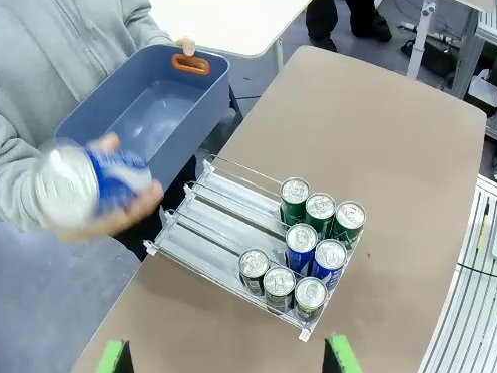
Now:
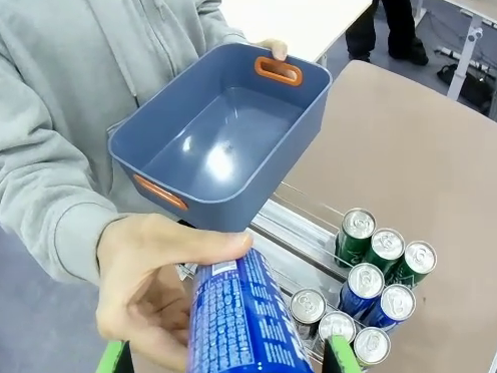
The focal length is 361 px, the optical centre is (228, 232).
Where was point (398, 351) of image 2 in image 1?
[345, 302]
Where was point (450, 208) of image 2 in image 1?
[392, 172]
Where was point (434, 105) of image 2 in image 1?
[377, 80]
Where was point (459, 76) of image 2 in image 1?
[418, 50]
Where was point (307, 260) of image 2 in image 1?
[259, 228]
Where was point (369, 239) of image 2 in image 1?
[303, 202]
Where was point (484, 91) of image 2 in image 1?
[450, 62]
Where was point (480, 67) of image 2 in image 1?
[444, 39]
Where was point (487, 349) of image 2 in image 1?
[435, 297]
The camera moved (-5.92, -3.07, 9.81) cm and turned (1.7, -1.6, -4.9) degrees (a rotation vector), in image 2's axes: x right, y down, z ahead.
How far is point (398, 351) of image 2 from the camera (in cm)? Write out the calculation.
In image 1: (345, 302)
Lens distortion: too large to triangulate
Depth by eye ≈ 55.0 cm
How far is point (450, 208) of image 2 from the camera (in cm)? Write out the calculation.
In image 1: (392, 172)
Lens distortion: too large to triangulate
Depth by eye ≈ 65.8 cm
